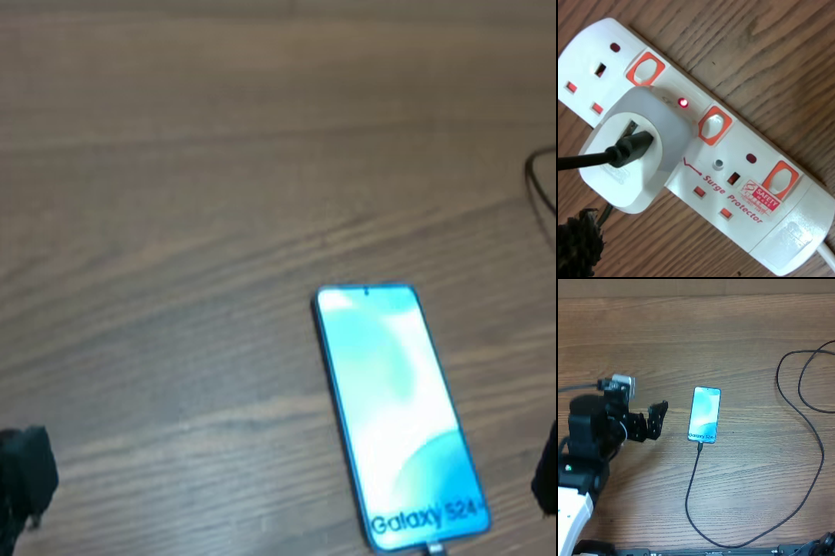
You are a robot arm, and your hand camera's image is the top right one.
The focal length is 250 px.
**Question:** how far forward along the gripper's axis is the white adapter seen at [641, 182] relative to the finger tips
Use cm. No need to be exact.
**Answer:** 4 centimetres more.

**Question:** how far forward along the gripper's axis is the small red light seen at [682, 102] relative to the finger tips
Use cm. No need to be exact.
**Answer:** 8 centimetres more.

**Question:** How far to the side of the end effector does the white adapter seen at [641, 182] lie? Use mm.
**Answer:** 44 millimetres to the left, roughly.

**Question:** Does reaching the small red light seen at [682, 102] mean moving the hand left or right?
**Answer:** Confirmed: left.

